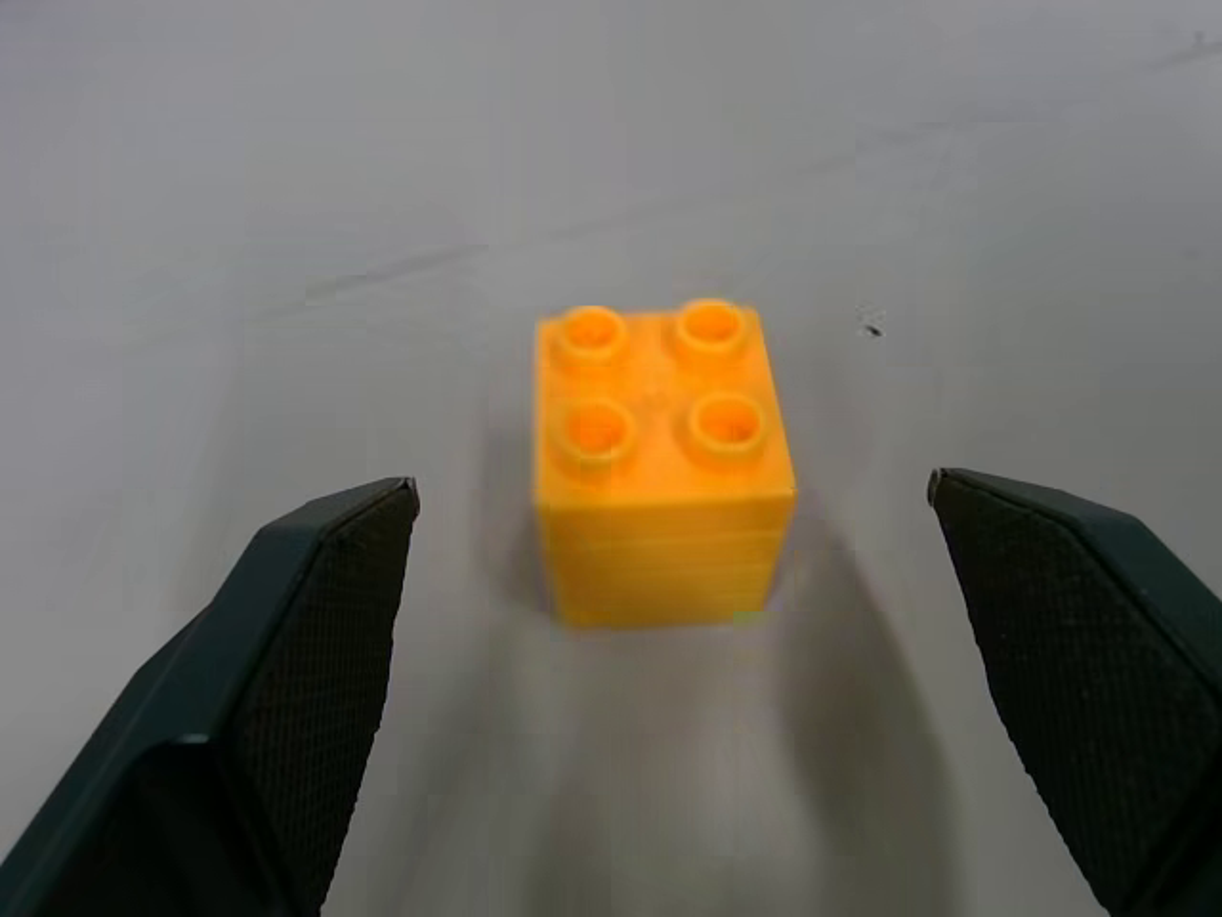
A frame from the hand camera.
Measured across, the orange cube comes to 35 mm.
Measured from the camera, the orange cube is 101 mm away.
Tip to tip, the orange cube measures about 49 mm.
